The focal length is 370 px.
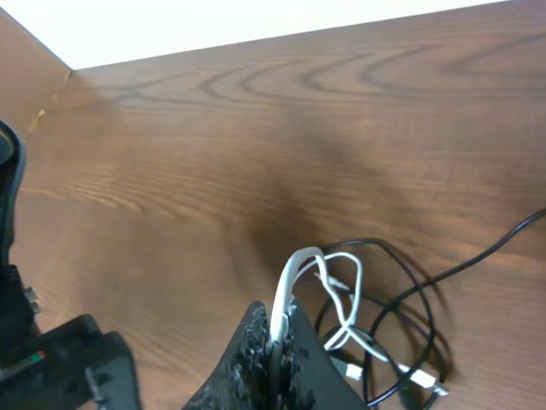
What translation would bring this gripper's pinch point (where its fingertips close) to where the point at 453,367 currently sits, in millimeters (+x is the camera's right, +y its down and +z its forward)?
(152, 101, 214)

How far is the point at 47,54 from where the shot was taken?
895 millimetres

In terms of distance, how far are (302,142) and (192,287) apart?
9.21 inches

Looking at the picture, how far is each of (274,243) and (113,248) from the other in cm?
27.4

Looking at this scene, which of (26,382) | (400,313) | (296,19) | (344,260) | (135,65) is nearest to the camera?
(26,382)

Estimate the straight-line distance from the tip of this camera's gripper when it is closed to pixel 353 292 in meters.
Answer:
0.294

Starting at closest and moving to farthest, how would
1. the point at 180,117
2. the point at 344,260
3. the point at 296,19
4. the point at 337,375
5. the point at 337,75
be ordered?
the point at 337,375, the point at 344,260, the point at 337,75, the point at 296,19, the point at 180,117

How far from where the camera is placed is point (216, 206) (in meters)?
0.505

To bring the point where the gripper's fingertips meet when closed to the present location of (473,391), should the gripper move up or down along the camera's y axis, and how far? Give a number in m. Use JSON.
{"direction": "down", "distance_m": 0.114}

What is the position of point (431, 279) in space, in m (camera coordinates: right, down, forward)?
(0.148, 0.069, 0.347)

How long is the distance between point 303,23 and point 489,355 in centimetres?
51.5

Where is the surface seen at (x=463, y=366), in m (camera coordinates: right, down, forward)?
(0.157, 0.133, 0.307)

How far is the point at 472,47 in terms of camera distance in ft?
1.461

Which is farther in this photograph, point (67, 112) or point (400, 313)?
point (67, 112)

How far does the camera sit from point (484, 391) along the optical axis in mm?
294

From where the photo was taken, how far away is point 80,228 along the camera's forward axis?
0.616m

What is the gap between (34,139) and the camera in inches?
33.47

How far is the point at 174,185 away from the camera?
563mm

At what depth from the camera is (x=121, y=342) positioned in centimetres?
17.2

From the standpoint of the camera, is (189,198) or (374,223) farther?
(189,198)

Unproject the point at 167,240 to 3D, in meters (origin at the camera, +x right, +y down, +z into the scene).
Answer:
(-0.148, 0.050, 0.515)

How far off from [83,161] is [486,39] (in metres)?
0.690

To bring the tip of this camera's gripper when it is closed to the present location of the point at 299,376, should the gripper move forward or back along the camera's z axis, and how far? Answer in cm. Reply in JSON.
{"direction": "back", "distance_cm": 3.5}

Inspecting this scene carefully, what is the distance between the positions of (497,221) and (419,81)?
0.202 m

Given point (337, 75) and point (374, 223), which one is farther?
point (337, 75)

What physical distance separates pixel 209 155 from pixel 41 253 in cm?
35.5

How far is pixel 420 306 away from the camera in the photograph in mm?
341
